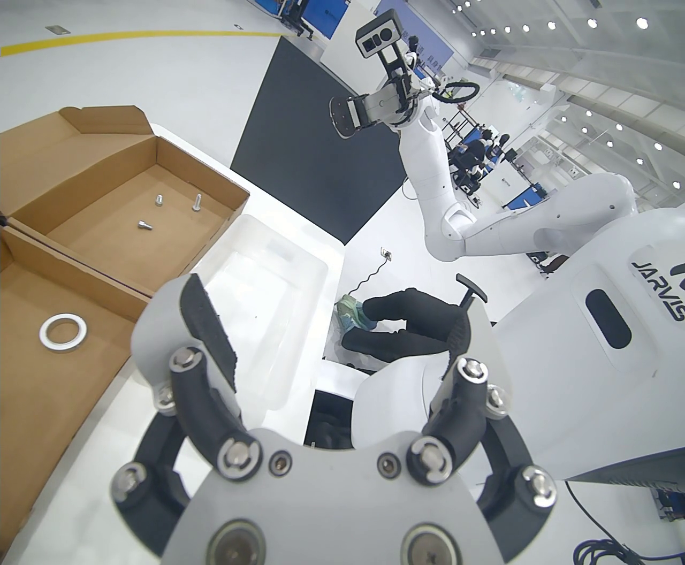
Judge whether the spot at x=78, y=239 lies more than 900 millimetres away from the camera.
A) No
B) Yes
A
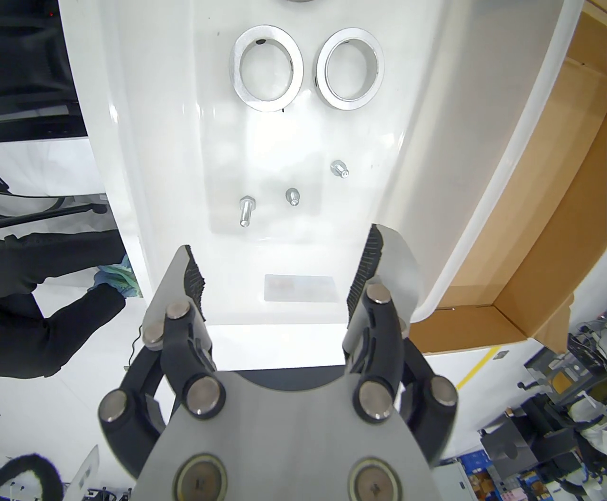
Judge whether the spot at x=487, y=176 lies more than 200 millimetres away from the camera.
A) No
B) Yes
A
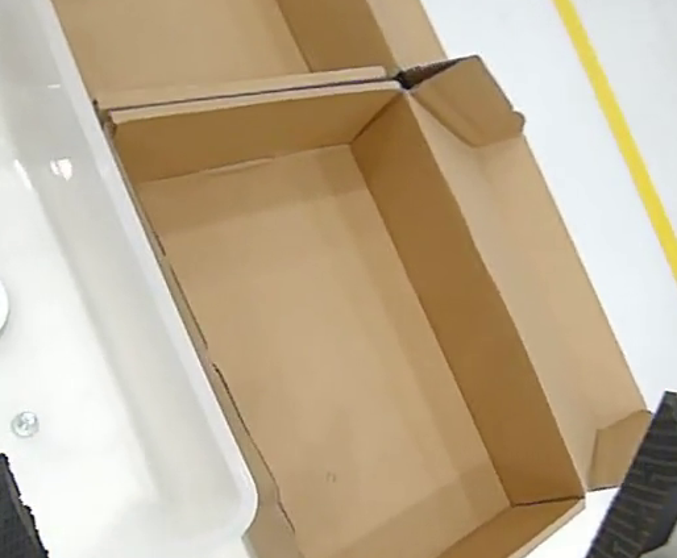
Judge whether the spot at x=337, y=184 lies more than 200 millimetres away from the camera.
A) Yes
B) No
A
